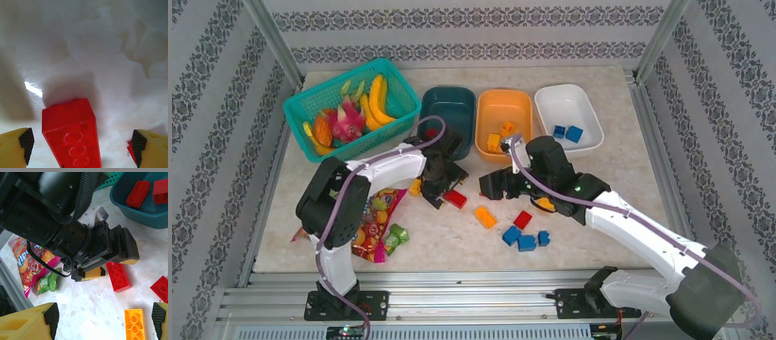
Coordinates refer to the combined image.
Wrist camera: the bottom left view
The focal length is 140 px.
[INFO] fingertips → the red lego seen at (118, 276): 184 mm
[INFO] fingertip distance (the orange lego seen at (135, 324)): 165 mm
